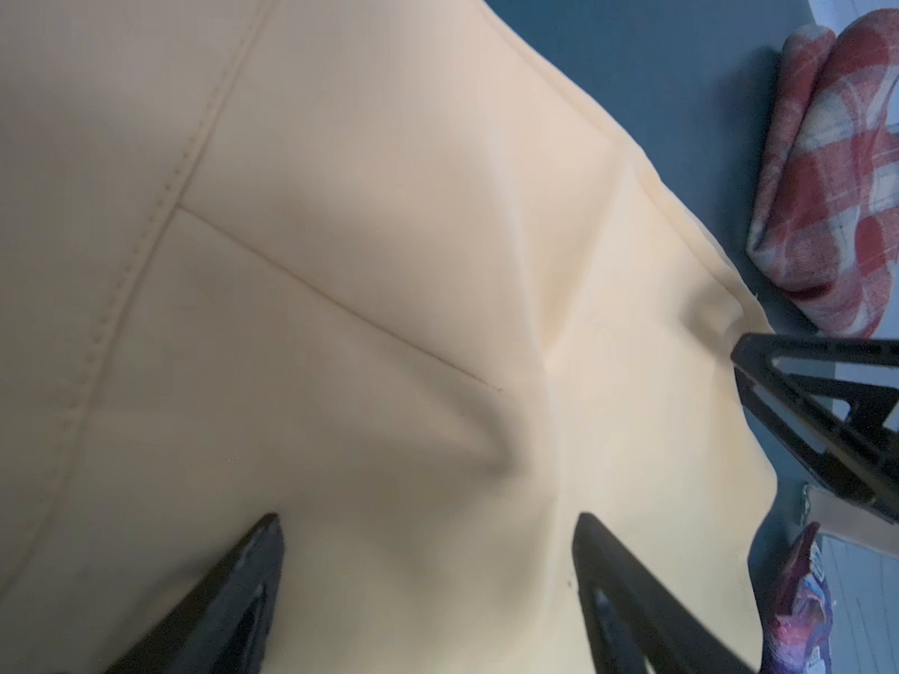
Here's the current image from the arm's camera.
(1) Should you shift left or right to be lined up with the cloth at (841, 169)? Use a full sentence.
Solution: The cloth at (841, 169) is positioned to the gripper's right.
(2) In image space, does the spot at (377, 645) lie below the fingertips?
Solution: Yes.
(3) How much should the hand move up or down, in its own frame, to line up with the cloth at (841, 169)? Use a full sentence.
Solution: Measured in the wrist cam image, the cloth at (841, 169)'s vertical distance from the end effector's aim line is 2.3 inches up.
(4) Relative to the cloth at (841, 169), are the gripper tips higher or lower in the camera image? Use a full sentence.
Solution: In the camera image, the gripper tips appear lower than the cloth at (841, 169).
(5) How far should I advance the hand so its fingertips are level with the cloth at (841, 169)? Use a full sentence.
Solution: In the gripper's forward direction, the gap from the tips to the cloth at (841, 169) measures 9.2 inches.
